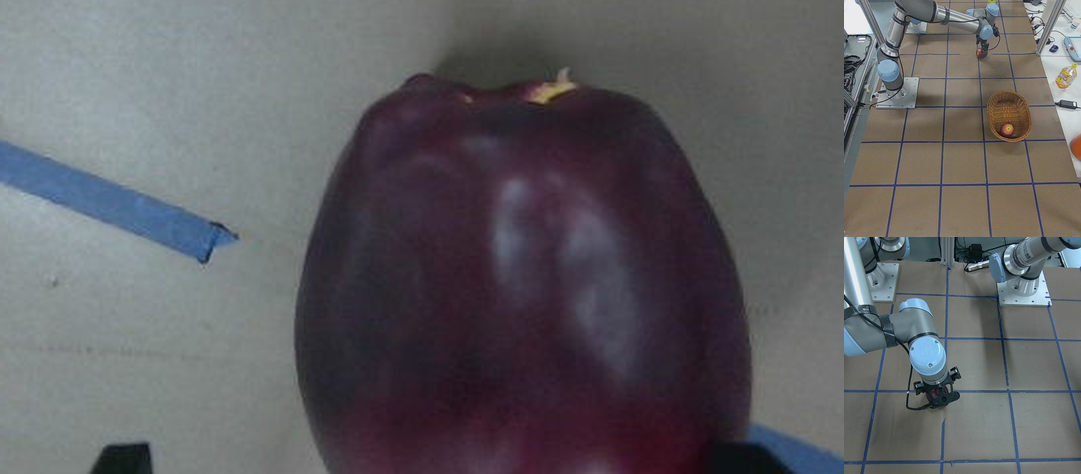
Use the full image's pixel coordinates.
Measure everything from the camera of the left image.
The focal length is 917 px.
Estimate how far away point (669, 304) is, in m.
0.136
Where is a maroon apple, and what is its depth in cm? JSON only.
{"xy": [522, 328], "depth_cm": 13.5}
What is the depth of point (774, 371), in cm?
19.9
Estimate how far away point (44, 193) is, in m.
0.207
